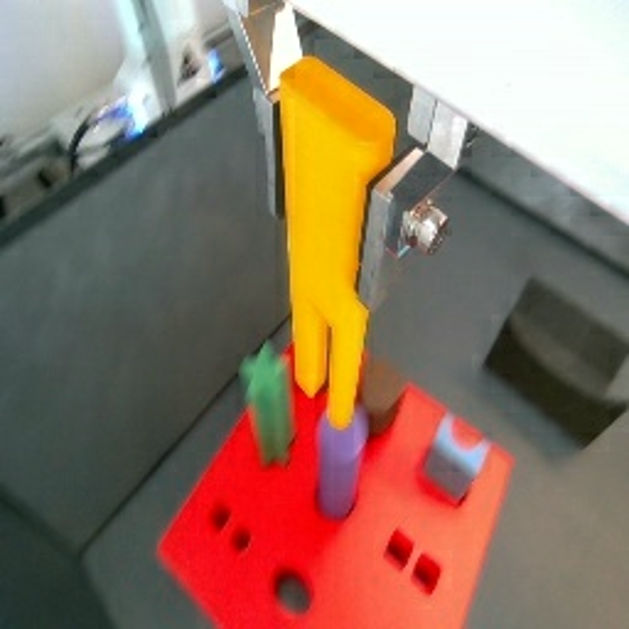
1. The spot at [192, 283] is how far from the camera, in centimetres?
approx. 42.2 cm
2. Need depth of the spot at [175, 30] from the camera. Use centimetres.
approx. 49.2 cm
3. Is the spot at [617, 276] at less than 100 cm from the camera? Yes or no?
yes
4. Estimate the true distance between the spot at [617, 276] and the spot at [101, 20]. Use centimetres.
approx. 94.4 cm
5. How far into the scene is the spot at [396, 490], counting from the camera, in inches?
approx. 13.5 in
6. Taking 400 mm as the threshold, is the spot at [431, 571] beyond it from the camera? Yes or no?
no
